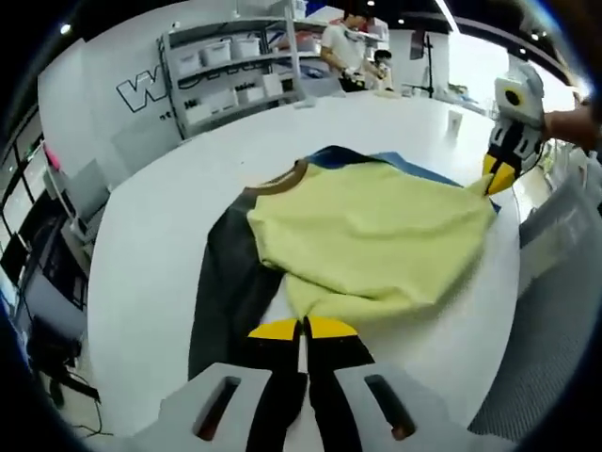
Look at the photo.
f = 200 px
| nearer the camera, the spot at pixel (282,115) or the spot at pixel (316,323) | spot at pixel (316,323) |
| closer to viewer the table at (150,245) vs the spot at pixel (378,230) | spot at pixel (378,230) |
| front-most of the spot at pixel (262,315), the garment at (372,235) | spot at pixel (262,315) |
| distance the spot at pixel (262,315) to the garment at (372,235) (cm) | 14.9 |
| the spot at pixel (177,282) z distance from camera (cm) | 22.4 |
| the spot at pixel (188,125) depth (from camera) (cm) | 156.2 |
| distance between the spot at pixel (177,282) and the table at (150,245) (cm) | 12.9 |
